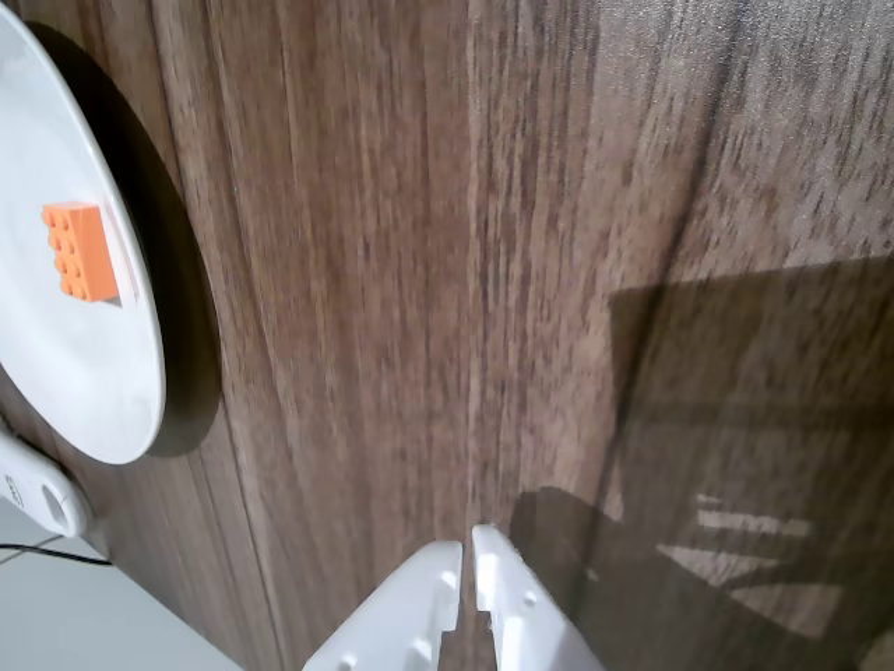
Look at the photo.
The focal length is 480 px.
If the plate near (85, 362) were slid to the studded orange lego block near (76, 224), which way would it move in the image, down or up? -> up
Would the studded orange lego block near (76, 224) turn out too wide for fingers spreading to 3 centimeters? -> no
